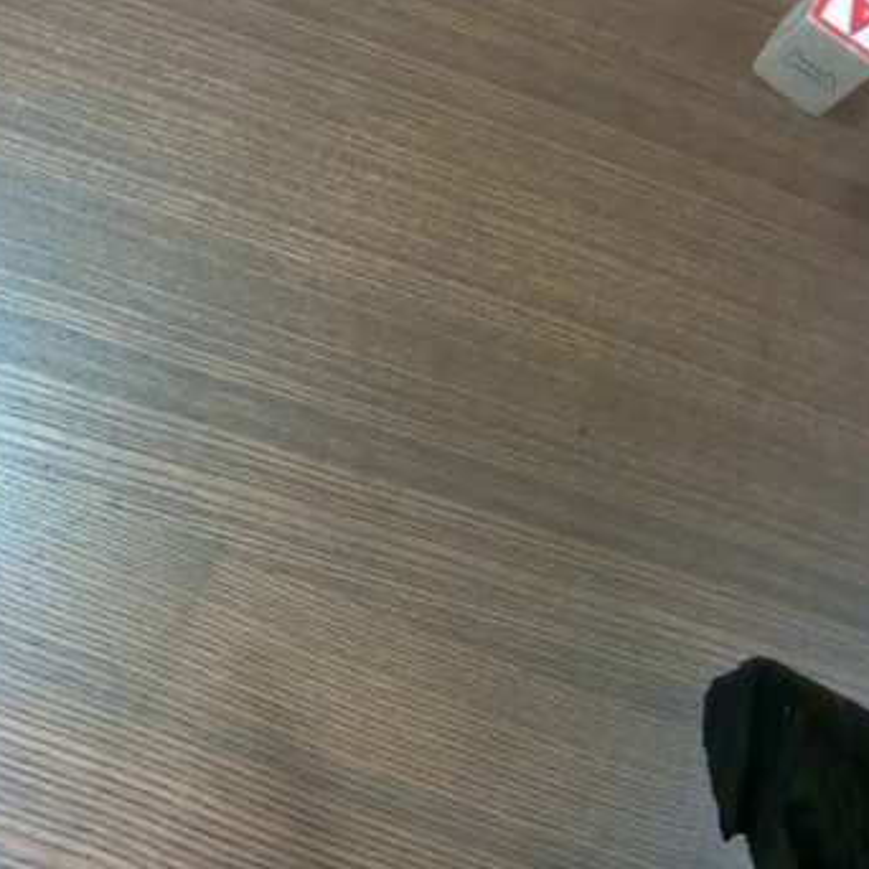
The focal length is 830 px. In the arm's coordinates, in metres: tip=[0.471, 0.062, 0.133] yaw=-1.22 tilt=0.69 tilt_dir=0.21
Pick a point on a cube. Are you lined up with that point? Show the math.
Cube: pixel (829, 47)
Where the gripper would land if lowered vertically: (272, 643)
Offset right in the picture: about 0.176 m
Offset up in the picture: about 0.189 m
Picture right, in the arm's axes = (cos(yaw), sin(yaw)) = (cos(-1.22), sin(-1.22)) = (0.344, -0.939)
Picture up, in the arm's axes = (-sin(yaw), cos(yaw)) = (0.939, 0.344)
Move = offset right * picture right + offset up * picture up = 0.176 * (0.344, -0.939) + 0.189 * (0.939, 0.344) = (0.238, -0.100) m
New position = tip + move = (0.471, 0.062) + (0.238, -0.100) = (0.709, -0.038) m
Length of the move = sqrt(0.238^2 + (-0.100)^2) = 0.258 m
Lined up (within 0.02 m)? 0.258 >= 0.02, so no
